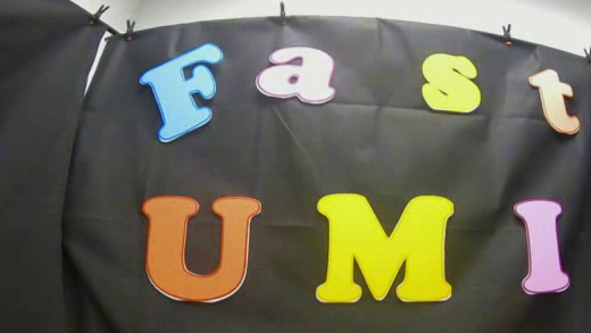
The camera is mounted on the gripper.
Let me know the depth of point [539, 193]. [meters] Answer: The depth is 0.814 meters.
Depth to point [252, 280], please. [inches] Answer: Around 31.7 inches.
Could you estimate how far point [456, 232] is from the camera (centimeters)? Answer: About 80.3 centimeters.
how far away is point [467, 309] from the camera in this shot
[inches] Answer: It's roughly 28.5 inches from the lens.
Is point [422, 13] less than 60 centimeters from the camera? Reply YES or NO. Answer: NO
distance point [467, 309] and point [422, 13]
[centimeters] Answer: approx 117.6 centimeters
